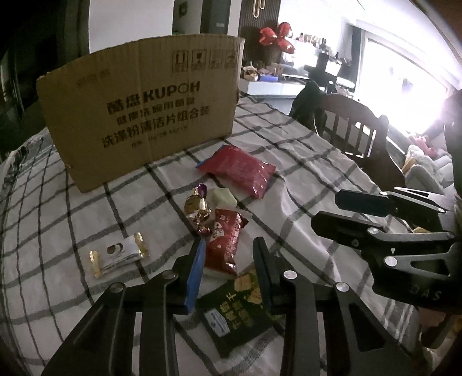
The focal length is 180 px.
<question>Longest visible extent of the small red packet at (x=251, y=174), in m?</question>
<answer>It's 0.071 meters long.</answer>
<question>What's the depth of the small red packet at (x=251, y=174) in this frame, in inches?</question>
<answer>The camera is 7.3 inches from the small red packet at (x=251, y=174).</answer>
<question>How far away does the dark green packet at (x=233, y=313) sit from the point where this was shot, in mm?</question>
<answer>It's 101 millimeters away.</answer>
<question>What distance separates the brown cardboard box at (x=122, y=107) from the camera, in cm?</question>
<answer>Looks like 13.3 centimeters.</answer>
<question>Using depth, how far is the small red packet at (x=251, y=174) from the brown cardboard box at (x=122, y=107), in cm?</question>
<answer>Somewhere around 14.9 centimeters.</answer>
